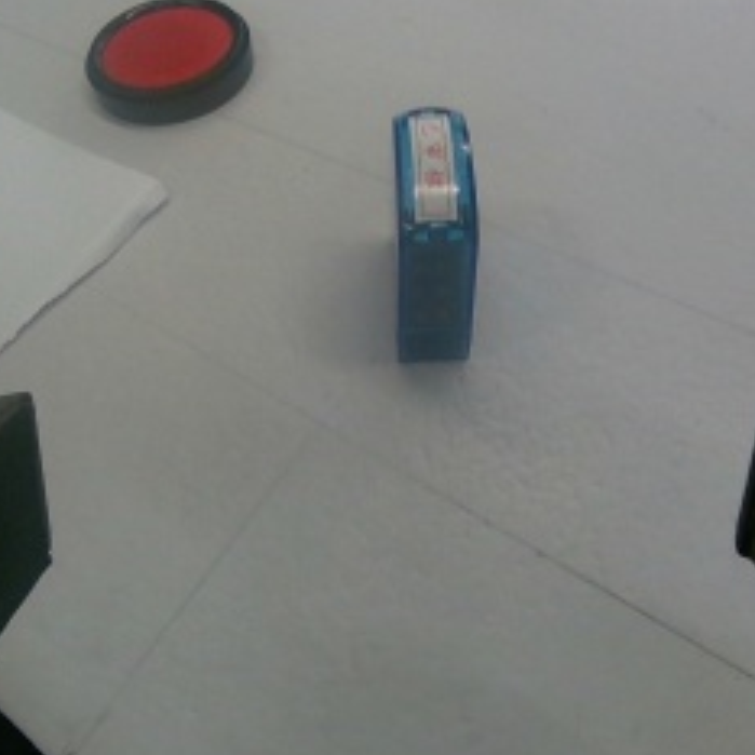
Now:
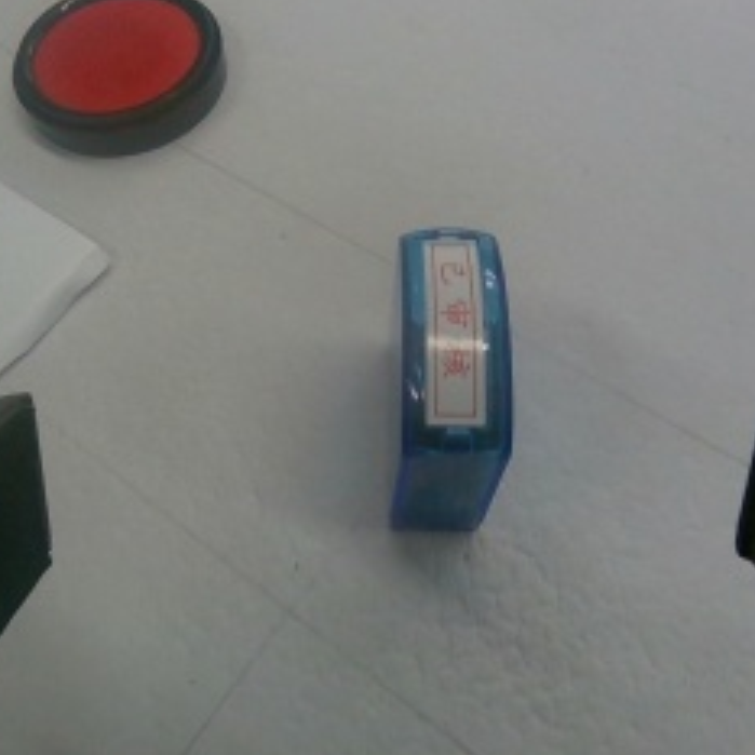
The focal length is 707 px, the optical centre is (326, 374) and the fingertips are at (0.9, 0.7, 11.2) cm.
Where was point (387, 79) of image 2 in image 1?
[383, 57]
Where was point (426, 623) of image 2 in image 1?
[430, 426]
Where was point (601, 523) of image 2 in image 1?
[566, 349]
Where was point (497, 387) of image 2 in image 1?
[465, 204]
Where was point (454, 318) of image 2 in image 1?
[432, 154]
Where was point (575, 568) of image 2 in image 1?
[546, 381]
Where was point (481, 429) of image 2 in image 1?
[455, 222]
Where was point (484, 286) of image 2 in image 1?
[455, 143]
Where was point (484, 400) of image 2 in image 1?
[456, 207]
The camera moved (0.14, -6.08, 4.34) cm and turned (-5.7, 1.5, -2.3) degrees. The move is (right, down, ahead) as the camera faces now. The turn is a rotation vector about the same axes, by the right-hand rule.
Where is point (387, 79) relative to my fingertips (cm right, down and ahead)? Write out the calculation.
Match in image 1: (383, 57)
Lens distortion: small
Without the rotation = (383, 57) rotated by (5.7, -1.5, 2.3) degrees = (382, -29)
Parallax in y = -29 - 79 = -108 px
Pixels from centre = -29 - 374 = -403 px
Depth = (focal length · move down - pixels from centre · move ahead) / parallax = (707 · (-6.08) - (-403) · 4.34) / (-108) = (-4298.56 - (-1749.02)) / (-108) = -2549.54 / (-108) = 23.6 cm
Right of the camera = (x - centre x) · depth / focal length = (387 - 326) · 23.6 / 707 = 2.0 cm
Down from the camera = (y - centre y) · depth / focal length = (79 - 374) · 23.6 / 707 = -9.8 cm
From the fingertips = (right, down, depth) - fingertips = (2.0, -9.8, 23.6) - (0.9, 0.7, 11.2) = (1.1, -10.5, 12.4) cm
Would the fingertips close on that exact spot? no
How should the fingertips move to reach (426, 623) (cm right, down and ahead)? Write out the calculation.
Match in image 1: (430, 426)
Lens distortion: small
Without the rotation = (430, 426) rotated by (5.7, -1.5, 2.3) degrees = (410, 359)
Parallax in y = 359 - 623 = -264 px
Pixels from centre = 359 - 374 = -15 px
Depth = (focal length · move down - pixels from centre · move ahead) / parallax = (707 · (-6.08) - (-15) · 4.34) / (-264) = (-4298.56 - (-65.1)) / (-264) = -4233.46 / (-264) = 16.0 cm
Right of the camera = (x - centre x) · depth / focal length = (426 - 326) · 16.0 / 707 = 2.3 cm
Down from the camera = (y - centre y) · depth / focal length = (623 - 374) · 16.0 / 707 = 5.6 cm
From the fingertips = (right, down, depth) - fingertips = (2.3, 5.6, 16.0) - (0.9, 0.7, 11.2) = (1.4, 4.9, 4.8) cm
Would the fingertips close on that exact spot? no
